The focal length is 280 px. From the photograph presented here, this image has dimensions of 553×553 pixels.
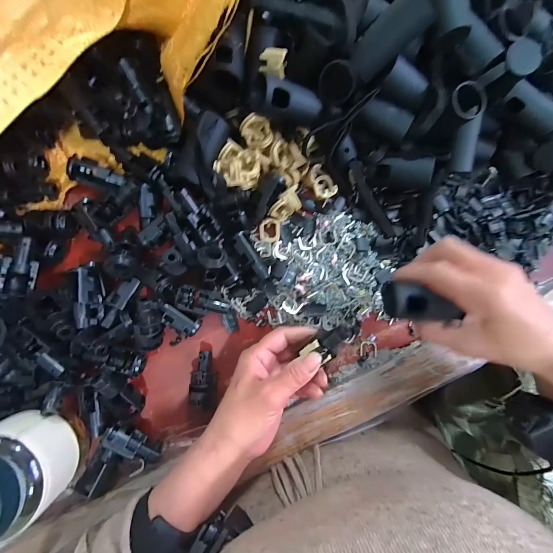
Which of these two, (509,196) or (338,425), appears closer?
(338,425)

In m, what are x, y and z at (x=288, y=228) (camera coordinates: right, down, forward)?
(0.013, -0.052, 0.300)

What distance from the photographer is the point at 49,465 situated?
0.681 feet

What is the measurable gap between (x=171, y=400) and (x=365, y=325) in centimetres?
22.2

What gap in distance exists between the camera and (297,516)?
0.609ft

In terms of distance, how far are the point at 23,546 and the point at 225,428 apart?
0.721ft

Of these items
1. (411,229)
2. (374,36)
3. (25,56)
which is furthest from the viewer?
(411,229)

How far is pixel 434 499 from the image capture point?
6.74 inches

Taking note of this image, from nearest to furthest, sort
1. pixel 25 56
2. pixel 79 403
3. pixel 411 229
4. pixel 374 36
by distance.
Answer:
pixel 25 56, pixel 374 36, pixel 79 403, pixel 411 229

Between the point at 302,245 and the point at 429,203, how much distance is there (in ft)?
0.46

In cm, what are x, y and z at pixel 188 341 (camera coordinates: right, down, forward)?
(-9.1, 6.8, 28.6)

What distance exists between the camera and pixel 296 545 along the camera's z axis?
0.16 metres

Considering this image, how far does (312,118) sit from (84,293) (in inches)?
10.12

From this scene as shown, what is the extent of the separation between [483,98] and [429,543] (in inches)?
12.99

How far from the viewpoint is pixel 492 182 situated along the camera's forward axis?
13.01 inches

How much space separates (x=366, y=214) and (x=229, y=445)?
0.26m

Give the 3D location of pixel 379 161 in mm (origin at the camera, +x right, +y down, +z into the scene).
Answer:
(105, -117, 281)

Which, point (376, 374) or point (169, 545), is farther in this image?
point (376, 374)

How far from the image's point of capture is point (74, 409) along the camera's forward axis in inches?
10.01

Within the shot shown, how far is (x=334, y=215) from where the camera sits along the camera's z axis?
308 millimetres

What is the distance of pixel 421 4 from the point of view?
208mm

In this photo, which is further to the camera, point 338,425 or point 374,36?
point 338,425

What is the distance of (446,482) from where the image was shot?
183 mm
